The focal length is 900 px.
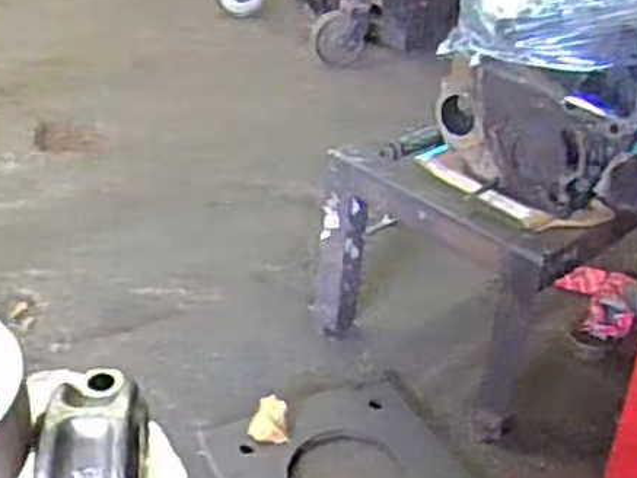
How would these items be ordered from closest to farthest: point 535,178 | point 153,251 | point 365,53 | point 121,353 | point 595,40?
1. point 595,40
2. point 535,178
3. point 121,353
4. point 153,251
5. point 365,53

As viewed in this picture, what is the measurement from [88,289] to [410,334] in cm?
53.5

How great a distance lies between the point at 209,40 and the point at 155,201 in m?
0.991

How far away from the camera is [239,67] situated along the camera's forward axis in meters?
2.339

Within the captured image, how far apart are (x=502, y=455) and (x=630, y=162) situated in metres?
0.439

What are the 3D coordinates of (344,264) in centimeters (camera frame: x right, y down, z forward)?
(4.0, 3.8, 136.0)

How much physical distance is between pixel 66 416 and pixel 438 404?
3.583ft

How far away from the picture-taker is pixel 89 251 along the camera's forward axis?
1574 mm

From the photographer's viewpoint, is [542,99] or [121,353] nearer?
[542,99]

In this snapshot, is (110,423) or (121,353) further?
(121,353)

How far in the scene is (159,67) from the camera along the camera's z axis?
2.360 meters

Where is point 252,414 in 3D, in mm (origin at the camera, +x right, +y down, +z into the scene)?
(-89, 241, 1247)

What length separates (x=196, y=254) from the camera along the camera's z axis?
153.2 centimetres

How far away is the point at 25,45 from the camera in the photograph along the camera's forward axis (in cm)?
240.3

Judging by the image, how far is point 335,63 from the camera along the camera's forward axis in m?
2.286

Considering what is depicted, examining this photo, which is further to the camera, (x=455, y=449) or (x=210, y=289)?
(x=210, y=289)

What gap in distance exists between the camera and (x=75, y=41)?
245.9 centimetres

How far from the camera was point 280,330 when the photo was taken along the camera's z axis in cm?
145.5

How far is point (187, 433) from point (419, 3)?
142.6 centimetres

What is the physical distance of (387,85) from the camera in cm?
221.1

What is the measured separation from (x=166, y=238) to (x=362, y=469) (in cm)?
60.1

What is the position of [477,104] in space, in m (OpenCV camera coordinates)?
(0.211, -0.179, 1.185)

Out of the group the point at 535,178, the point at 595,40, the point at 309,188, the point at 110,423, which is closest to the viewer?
the point at 110,423
